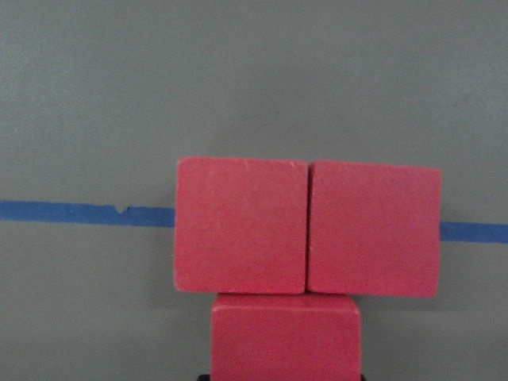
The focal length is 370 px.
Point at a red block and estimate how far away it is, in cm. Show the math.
Position in the image: (375, 228)
Edges: (372, 294), (376, 164)
Size in the image = √((376 − 372)² + (294 − 164)²) = 130 px
Real size ≈ 5.0 cm
Distance = focal length × real size ÷ size in the image = 370 × 5.0 ÷ 130 = 14.2 cm
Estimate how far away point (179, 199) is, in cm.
13.9
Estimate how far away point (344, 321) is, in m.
0.130
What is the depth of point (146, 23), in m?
0.189
